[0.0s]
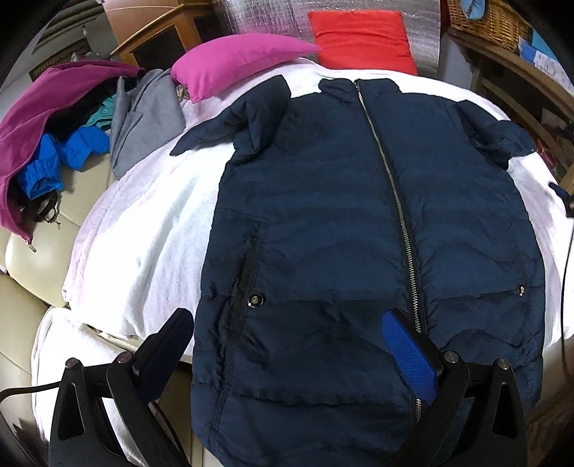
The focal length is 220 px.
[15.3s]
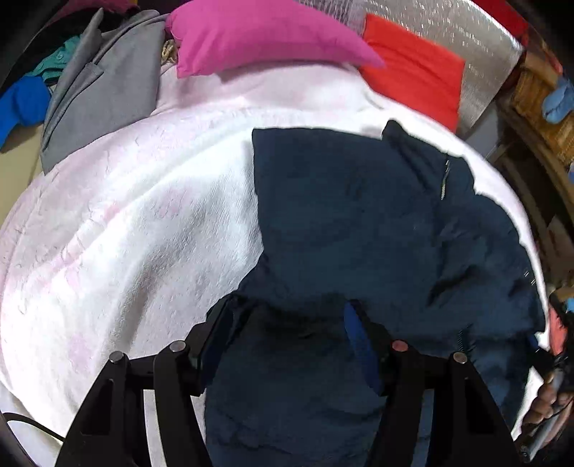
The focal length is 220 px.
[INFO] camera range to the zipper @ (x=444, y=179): 23 centimetres
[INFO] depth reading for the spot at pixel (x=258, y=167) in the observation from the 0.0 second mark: 30 centimetres
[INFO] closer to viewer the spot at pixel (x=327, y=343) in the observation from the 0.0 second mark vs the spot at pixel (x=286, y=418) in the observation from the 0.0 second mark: the spot at pixel (x=286, y=418) in the observation from the 0.0 second mark
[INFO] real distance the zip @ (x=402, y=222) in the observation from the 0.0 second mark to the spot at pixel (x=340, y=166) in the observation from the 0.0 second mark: 11 centimetres
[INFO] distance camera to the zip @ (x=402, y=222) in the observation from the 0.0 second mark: 21 centimetres
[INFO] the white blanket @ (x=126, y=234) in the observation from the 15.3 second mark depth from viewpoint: 17 centimetres
